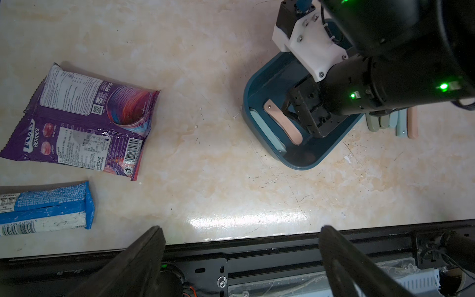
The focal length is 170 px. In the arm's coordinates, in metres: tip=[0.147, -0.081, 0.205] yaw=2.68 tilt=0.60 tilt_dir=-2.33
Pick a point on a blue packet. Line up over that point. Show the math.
Blue packet: pixel (45, 212)
Where the gripper would land: (216, 188)
Offset right in the image: about -0.226 m
Offset up in the image: about -0.021 m
Image right, in the arm's axes = (cos(yaw), sin(yaw)) = (cos(2.68), sin(2.68)) = (-0.895, 0.445)
Image up, in the arm's axes = (-sin(yaw), cos(yaw)) = (-0.445, -0.895)
Move = offset right * image right + offset up * image up = -0.226 * (-0.895, 0.445) + (-0.021) * (-0.445, -0.895) = (0.212, -0.082) m
Target = tip + move = (0.147, -0.081) + (0.212, -0.082) = (0.359, -0.163) m
Distance to move = sqrt(0.212^2 + (-0.082)^2) = 0.227 m
Lined up to begin with (within 0.02 m)? 0.227 >= 0.02, so no
